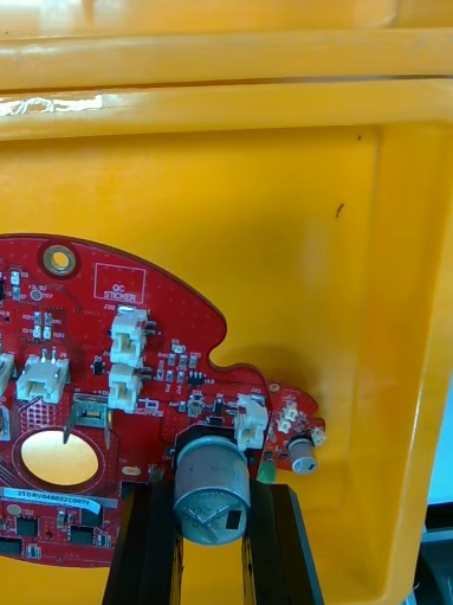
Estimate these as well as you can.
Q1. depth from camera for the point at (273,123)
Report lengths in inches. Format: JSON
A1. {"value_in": 6.5}

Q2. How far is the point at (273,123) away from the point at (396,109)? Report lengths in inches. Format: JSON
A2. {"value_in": 1.8}

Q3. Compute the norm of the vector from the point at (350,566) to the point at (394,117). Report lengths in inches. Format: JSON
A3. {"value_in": 11.0}

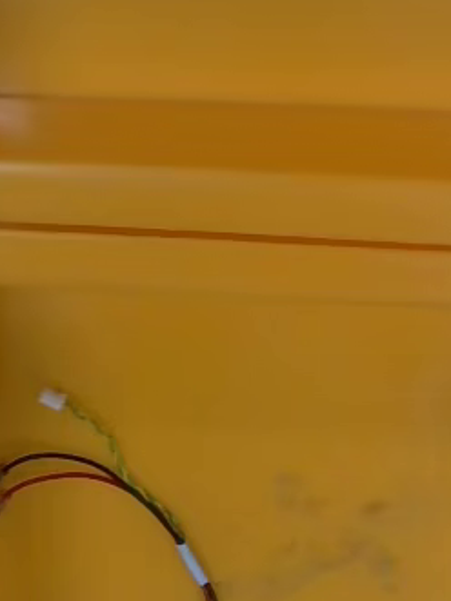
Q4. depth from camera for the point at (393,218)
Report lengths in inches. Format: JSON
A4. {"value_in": 6.5}

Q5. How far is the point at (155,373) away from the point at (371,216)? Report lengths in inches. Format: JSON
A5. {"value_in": 4.8}

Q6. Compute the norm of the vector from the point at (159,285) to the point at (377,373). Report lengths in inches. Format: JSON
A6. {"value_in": 4.2}

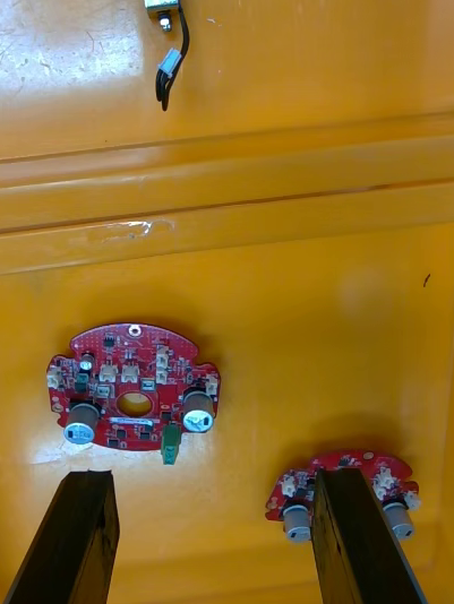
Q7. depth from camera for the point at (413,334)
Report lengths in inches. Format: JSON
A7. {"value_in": 10.0}

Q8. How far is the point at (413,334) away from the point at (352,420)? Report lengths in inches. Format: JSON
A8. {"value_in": 2.5}

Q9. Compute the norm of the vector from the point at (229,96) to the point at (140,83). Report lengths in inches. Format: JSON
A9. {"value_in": 1.6}

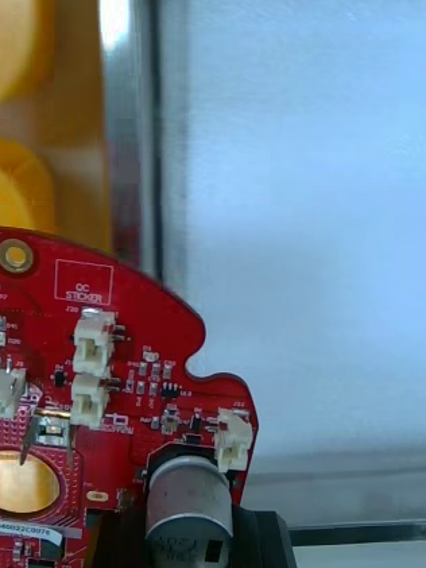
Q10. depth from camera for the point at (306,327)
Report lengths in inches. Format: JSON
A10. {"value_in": 8.8}

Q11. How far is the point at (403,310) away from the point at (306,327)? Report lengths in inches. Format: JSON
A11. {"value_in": 1.6}

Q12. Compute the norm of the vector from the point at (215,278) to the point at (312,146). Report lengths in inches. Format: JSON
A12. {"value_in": 2.5}

